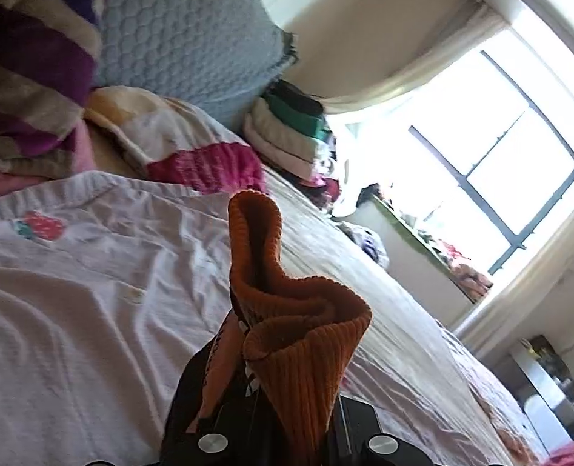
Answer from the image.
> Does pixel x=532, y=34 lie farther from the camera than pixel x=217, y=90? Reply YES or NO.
YES.
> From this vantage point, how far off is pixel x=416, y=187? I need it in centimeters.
Approximately 337.6 cm.
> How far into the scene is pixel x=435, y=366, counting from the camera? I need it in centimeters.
Approximately 105.4 cm.
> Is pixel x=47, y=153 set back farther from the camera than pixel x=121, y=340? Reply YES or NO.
YES.
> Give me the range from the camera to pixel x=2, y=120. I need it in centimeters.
Approximately 30.0 cm.
